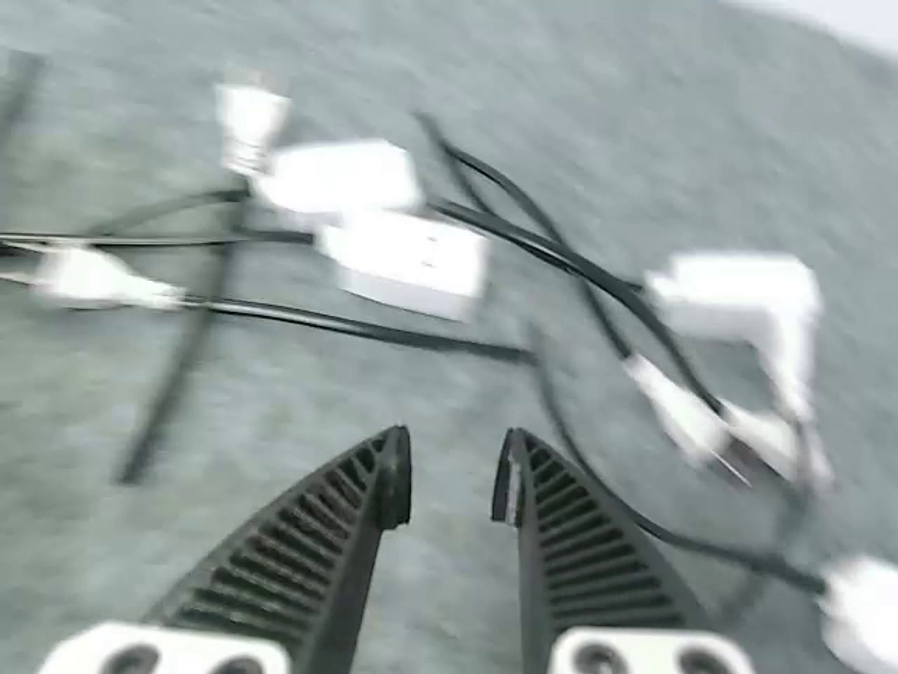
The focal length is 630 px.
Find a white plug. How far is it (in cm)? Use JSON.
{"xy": [79, 277], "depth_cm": 21.7}
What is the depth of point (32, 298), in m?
0.22
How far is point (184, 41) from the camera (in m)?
0.28
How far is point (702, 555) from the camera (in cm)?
21.0
